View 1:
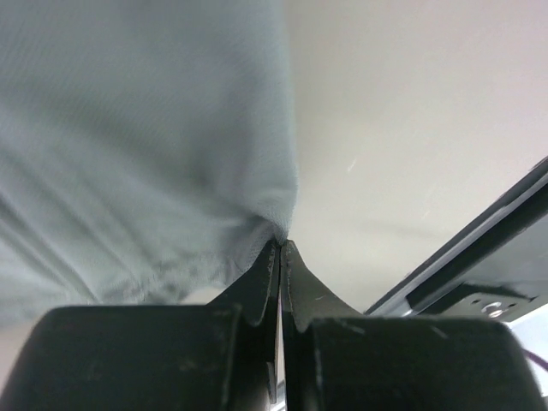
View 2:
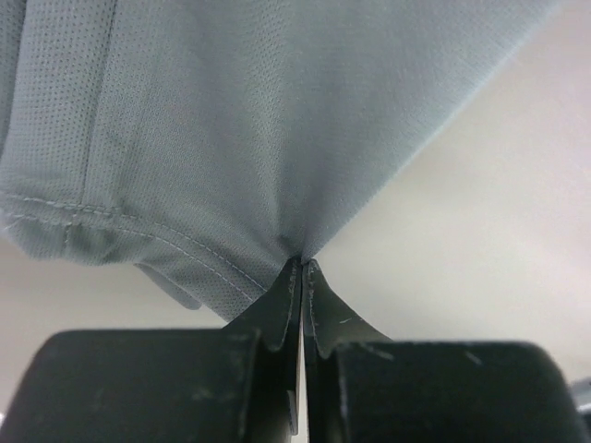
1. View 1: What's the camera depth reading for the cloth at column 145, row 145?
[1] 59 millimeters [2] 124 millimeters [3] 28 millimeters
2
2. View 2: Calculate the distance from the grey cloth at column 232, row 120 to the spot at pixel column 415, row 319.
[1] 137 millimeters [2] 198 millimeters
1
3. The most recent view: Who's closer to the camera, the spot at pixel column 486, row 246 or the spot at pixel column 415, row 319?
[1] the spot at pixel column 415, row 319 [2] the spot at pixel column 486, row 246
2
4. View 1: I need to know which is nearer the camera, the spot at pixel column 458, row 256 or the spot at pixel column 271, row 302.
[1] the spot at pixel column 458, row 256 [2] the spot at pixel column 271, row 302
2
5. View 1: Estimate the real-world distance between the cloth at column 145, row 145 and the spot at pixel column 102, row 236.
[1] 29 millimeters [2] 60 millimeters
2
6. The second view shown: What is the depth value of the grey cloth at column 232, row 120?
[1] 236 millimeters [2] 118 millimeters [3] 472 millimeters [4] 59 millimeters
2
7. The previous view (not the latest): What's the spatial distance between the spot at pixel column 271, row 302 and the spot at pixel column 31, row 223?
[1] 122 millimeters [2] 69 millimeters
1
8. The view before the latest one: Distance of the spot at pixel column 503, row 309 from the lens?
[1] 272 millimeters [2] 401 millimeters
1
